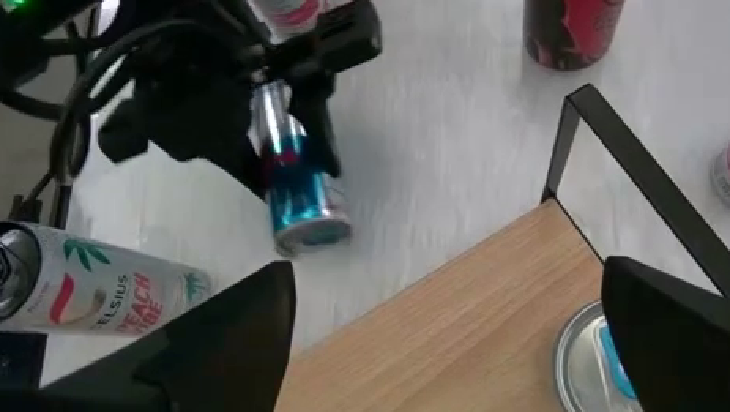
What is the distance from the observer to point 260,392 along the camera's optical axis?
8.6 centimetres

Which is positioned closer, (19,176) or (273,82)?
(273,82)

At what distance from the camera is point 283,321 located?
0.094m

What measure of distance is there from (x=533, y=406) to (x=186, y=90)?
241mm

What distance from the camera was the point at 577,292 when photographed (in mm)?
287

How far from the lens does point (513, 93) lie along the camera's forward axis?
1.272 feet

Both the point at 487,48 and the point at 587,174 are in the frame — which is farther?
the point at 487,48

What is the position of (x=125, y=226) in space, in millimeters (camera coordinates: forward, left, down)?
(450, 204, 18)

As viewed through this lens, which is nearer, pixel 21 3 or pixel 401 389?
pixel 21 3

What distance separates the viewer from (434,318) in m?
0.306

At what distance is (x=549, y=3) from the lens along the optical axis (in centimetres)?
30.5

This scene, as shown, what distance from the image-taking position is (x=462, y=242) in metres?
0.366

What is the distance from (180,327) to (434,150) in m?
0.333

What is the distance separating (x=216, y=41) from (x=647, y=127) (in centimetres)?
29.3

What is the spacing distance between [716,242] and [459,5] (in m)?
0.319

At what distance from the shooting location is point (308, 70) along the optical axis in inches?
11.27

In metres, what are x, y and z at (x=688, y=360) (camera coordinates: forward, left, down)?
(0.078, -0.052, 0.025)

